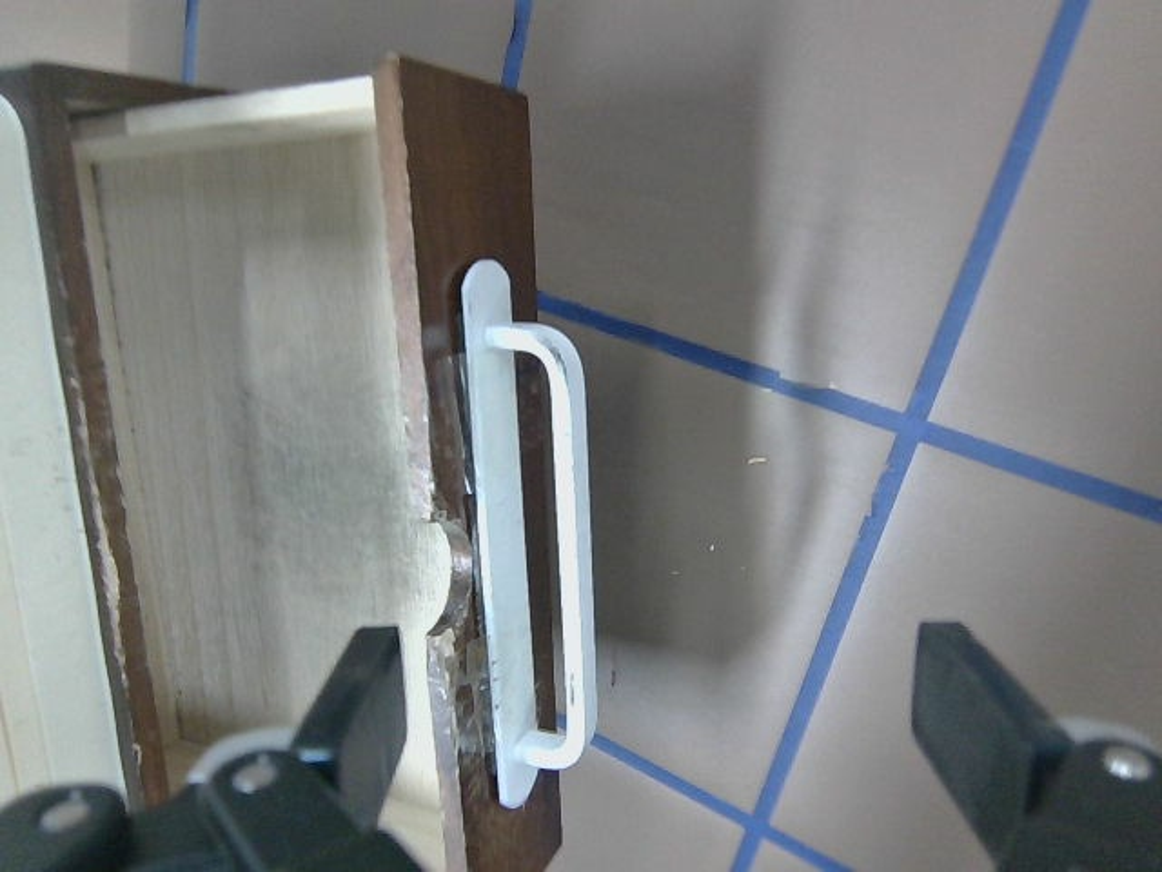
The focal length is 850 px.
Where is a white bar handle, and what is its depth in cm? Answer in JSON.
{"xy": [527, 749], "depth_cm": 32.2}
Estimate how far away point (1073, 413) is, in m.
0.35
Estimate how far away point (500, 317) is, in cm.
29.2
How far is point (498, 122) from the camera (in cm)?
29.2
